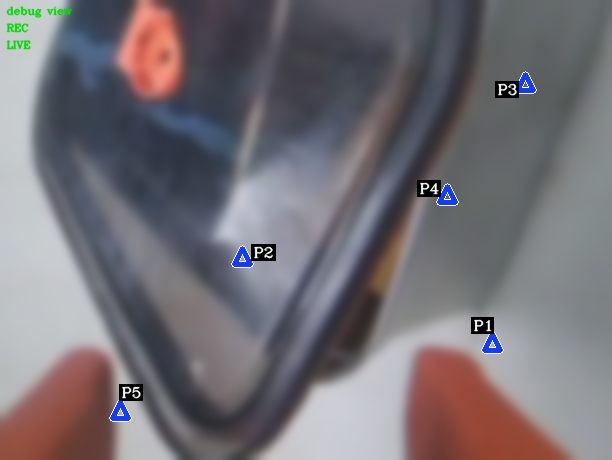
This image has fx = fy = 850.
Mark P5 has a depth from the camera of 50.2 cm.
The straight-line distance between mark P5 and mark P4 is 33.6 cm.
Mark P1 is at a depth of 27.6 cm.
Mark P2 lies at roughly 22.8 cm from the camera.
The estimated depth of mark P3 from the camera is 22.4 cm.
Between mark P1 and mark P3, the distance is 9.0 cm.
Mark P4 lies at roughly 22.1 cm from the camera.
